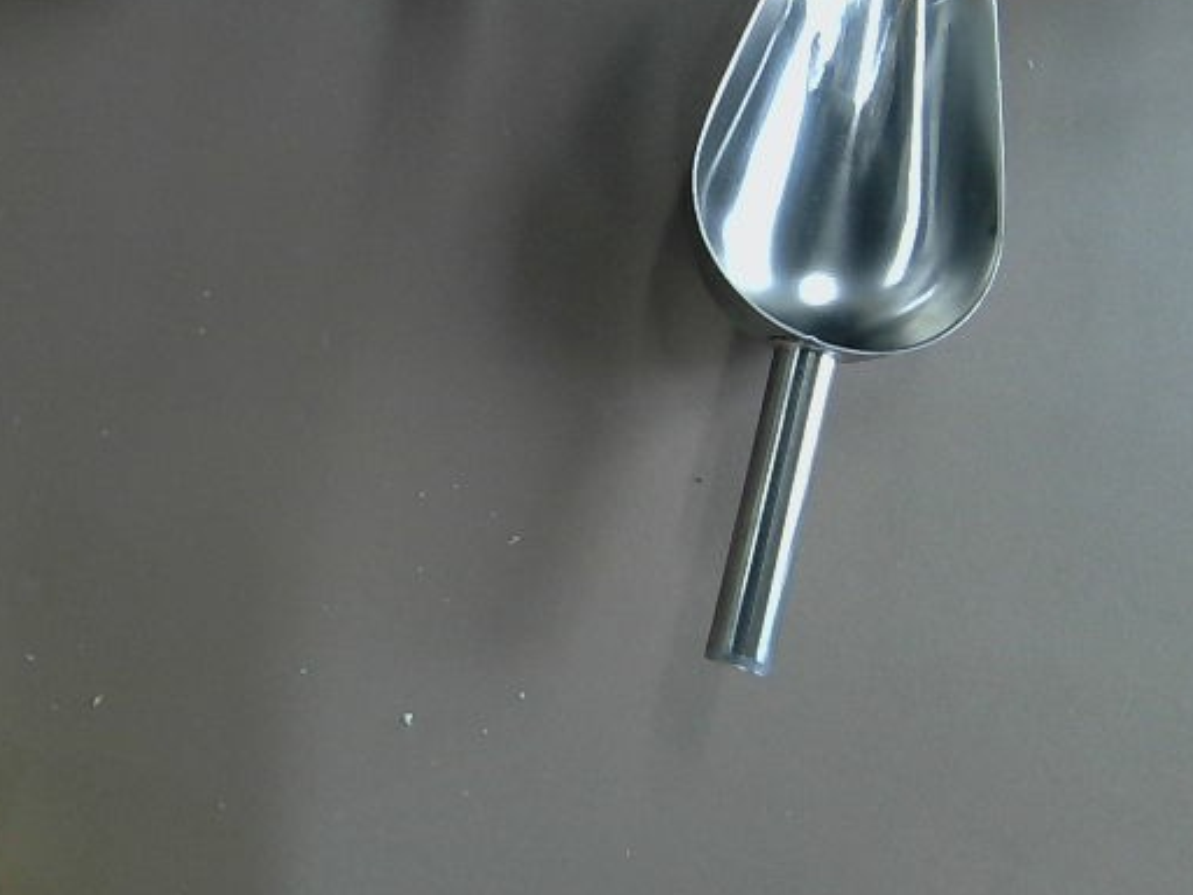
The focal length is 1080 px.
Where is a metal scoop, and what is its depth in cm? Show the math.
Location: (849, 152)
Edge pixels: (727, 298), (976, 304)
Apparent size = sqrt((976 - 727)^2 + (304 - 298)^2) = 249 px
Physical size ≈ 7.7 cm
Distance from the camera = focal length * physical size / apparent size = 1080 * 7.7 / 249 = 33.4 cm
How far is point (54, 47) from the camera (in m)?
0.345
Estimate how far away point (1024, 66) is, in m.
0.369
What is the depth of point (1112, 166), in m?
0.369
